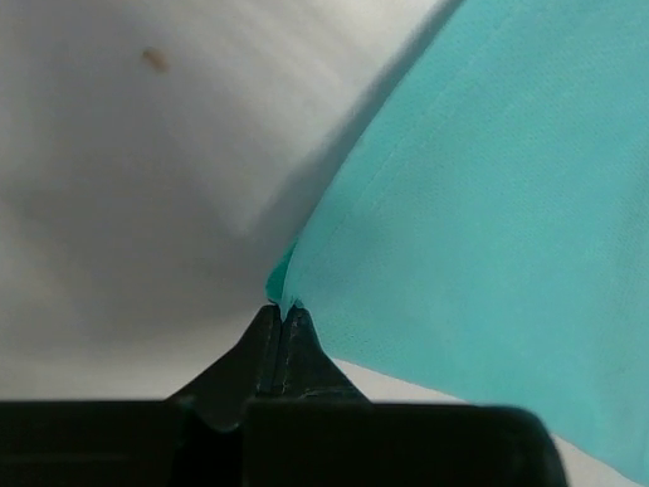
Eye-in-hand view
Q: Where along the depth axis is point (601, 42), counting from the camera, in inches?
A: The depth is 4.8in.
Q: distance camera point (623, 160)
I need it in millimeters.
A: 145mm or so.
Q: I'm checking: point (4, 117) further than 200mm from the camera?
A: No.
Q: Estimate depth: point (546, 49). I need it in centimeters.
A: Around 12.2cm.
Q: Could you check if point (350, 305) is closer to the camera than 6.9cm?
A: No.
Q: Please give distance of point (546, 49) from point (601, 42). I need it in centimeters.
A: About 1.4cm apart.
